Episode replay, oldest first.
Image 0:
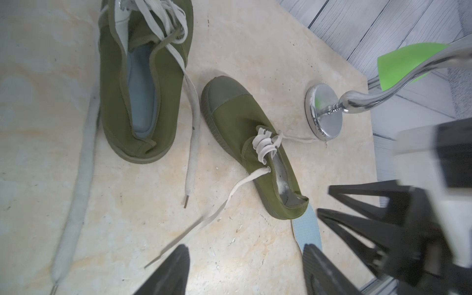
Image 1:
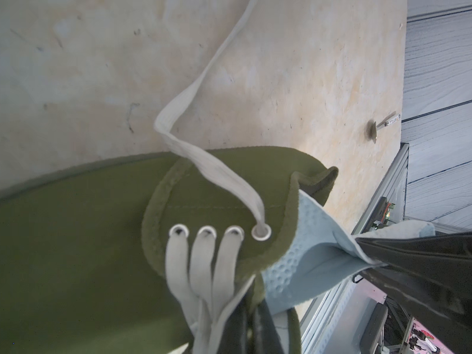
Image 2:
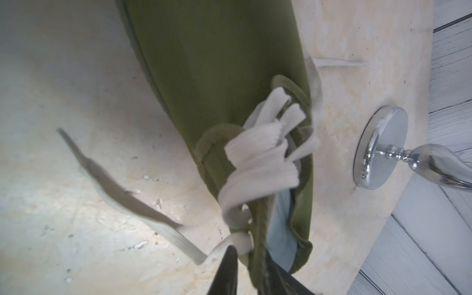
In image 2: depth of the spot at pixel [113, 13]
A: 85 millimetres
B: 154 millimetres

A: 85 millimetres

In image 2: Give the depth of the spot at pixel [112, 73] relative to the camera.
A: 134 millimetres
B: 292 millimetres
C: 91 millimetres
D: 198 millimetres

C: 91 millimetres

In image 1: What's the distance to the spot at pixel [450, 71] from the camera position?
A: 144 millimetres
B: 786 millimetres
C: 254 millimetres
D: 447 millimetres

D: 447 millimetres

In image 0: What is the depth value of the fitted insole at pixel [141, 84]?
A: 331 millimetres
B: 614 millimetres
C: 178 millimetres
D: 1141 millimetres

C: 178 millimetres

